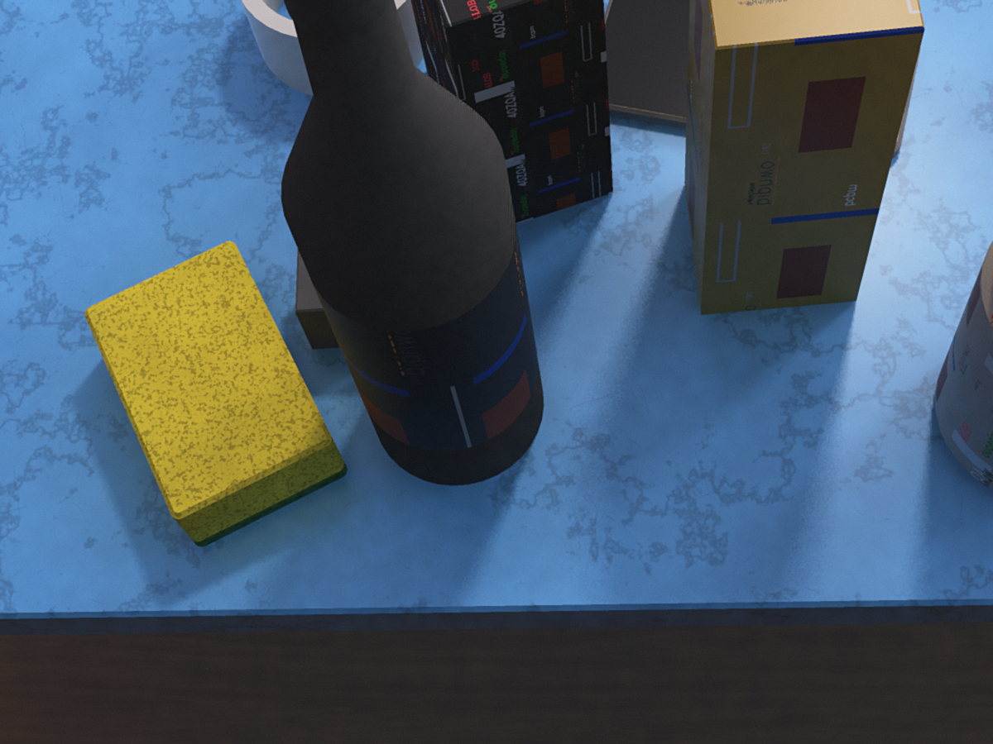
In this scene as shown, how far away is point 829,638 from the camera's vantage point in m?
1.331

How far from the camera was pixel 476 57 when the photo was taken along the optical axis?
1.967 feet

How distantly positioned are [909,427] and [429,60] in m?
0.273

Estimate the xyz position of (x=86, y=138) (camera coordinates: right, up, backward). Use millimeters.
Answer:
(-202, 115, -763)

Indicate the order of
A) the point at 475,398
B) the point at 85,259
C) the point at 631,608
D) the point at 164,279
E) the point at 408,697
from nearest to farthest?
the point at 475,398 < the point at 631,608 < the point at 164,279 < the point at 85,259 < the point at 408,697

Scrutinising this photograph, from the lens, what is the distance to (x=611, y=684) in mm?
1332

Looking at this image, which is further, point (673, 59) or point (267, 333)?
point (673, 59)

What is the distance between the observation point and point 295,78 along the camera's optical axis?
0.752 metres

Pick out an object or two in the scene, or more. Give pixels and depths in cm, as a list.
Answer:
- sponge (213,394): 65.2 cm

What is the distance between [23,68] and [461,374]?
349 millimetres

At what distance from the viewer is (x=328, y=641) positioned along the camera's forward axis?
1.372 m

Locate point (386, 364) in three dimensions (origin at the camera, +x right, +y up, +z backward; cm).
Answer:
(-4.0, 0.3, -56.0)

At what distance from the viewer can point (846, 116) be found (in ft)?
1.814

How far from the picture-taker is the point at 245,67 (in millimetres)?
772

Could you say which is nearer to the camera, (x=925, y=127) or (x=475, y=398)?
(x=475, y=398)

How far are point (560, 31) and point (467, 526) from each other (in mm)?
210

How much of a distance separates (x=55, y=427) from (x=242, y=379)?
0.103m

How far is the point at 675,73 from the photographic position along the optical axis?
0.736m
